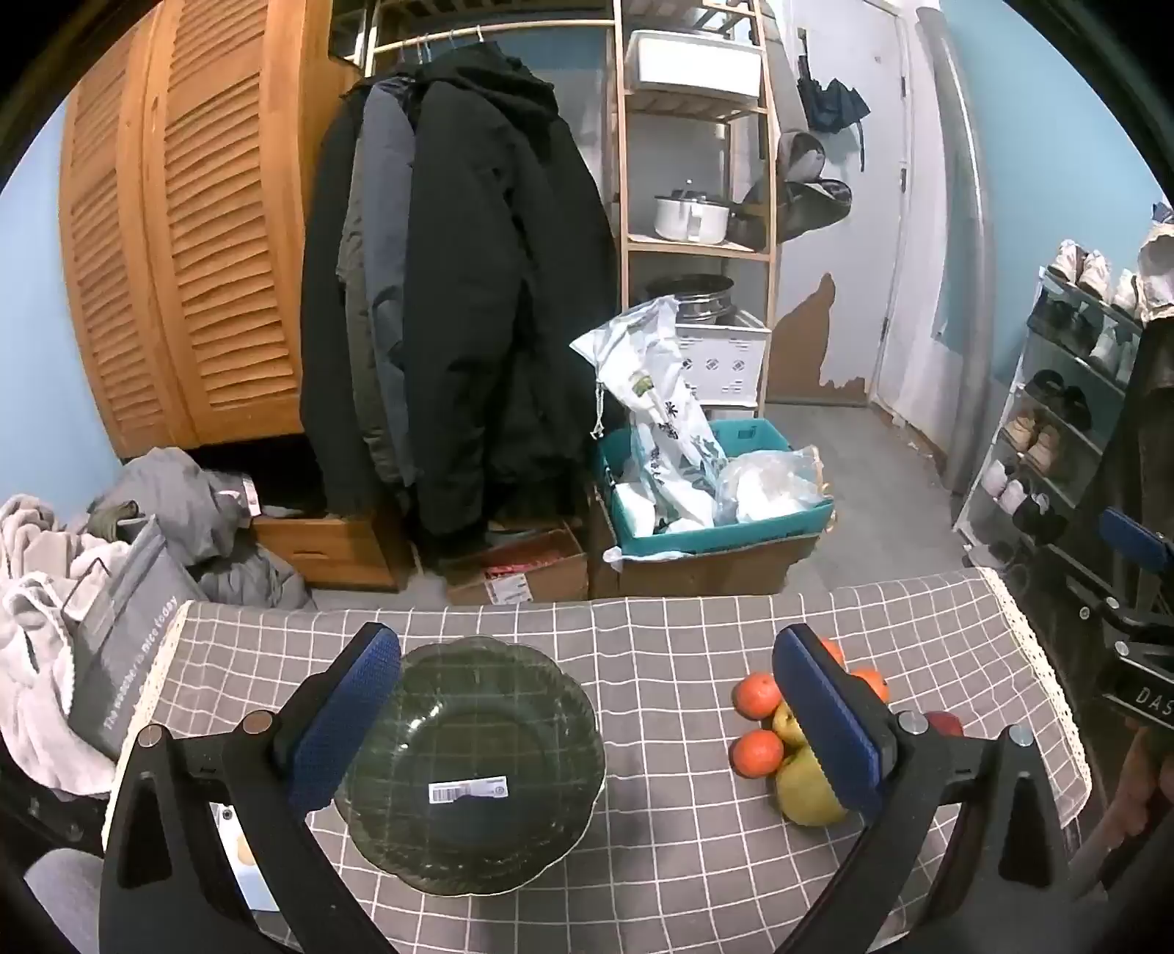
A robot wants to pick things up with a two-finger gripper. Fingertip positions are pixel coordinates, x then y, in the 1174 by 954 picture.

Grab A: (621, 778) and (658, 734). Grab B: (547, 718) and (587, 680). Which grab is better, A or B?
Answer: B

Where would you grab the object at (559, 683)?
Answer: [[533, 711], [576, 666]]

